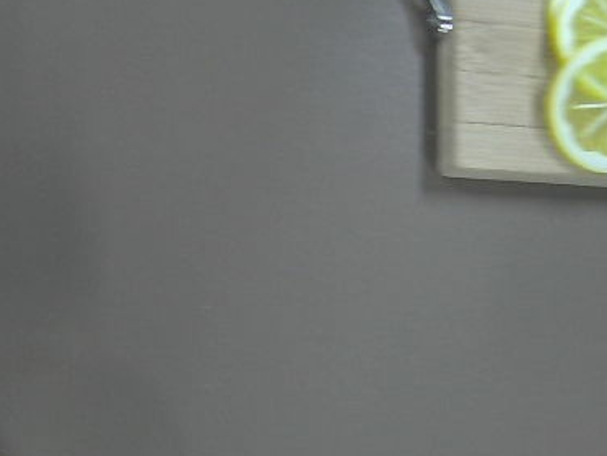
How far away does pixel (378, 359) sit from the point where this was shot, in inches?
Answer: 12.6 inches
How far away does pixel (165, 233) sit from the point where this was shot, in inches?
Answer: 12.0 inches
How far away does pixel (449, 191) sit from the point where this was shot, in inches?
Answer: 13.3 inches
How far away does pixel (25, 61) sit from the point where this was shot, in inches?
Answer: 11.8 inches
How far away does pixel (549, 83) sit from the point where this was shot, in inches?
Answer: 13.2 inches
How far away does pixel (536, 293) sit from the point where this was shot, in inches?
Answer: 13.5 inches
